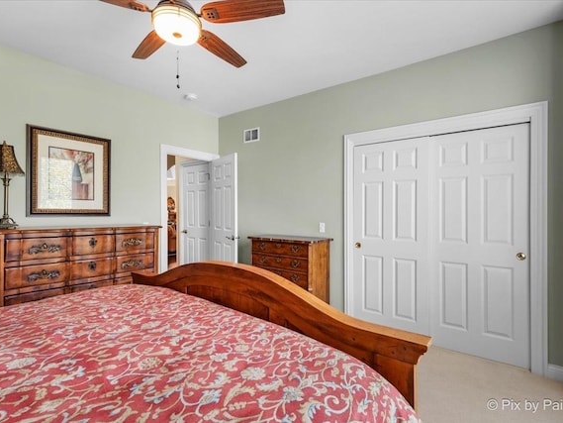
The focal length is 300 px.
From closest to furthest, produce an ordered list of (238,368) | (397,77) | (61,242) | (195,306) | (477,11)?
1. (238,368)
2. (195,306)
3. (477,11)
4. (61,242)
5. (397,77)

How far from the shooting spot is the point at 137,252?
9.85ft

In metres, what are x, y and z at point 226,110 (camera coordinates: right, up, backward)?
(-0.78, 1.42, -4.22)

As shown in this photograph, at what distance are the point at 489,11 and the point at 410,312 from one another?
2.57 meters

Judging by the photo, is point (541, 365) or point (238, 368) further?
point (541, 365)

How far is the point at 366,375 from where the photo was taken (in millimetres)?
879

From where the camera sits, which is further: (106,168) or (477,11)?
(106,168)

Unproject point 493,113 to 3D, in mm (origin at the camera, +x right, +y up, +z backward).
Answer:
(1786, 826, -2501)

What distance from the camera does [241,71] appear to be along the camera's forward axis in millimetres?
3059

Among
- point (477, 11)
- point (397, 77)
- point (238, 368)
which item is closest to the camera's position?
point (238, 368)

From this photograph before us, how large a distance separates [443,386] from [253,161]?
3.19 metres

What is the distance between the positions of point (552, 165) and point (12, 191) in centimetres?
445

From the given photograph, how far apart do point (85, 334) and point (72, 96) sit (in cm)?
285

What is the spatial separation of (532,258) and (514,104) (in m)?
1.25

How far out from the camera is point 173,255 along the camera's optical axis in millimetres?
7451

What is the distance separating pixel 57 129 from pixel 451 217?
3.84m

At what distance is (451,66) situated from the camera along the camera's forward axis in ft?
8.85

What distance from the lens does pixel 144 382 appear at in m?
0.82

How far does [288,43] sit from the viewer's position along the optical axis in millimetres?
2533

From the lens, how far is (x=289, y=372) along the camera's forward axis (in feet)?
2.86

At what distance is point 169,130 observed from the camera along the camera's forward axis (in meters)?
3.90

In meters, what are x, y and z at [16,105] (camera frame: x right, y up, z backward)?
(-2.34, 0.94, -2.69)

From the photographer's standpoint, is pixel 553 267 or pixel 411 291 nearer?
pixel 553 267
